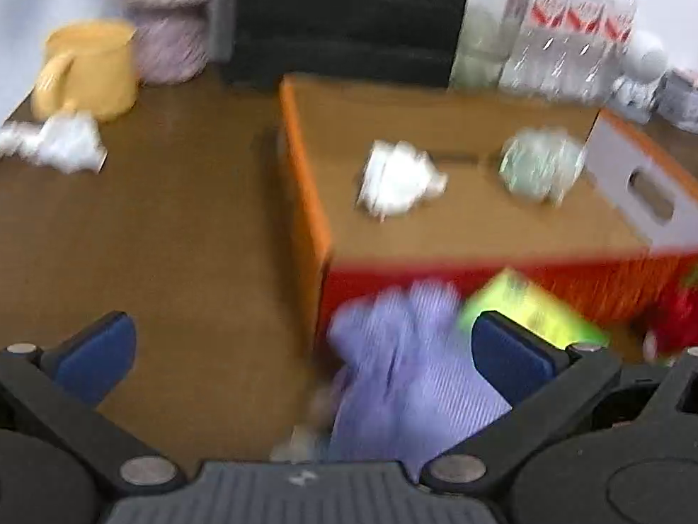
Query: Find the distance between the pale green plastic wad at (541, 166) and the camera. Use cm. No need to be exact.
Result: I'd estimate 42 centimetres.
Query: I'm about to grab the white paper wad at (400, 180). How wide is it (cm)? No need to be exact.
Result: I'd put it at 7 centimetres.
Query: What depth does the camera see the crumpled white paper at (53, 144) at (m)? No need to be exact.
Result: 0.42 metres, roughly.
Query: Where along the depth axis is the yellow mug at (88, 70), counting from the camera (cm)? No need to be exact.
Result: Close to 46 centimetres.
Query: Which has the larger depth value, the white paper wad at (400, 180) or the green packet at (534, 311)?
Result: The white paper wad, by depth.
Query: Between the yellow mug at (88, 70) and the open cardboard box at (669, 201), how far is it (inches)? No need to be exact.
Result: Somewhere around 21 inches.
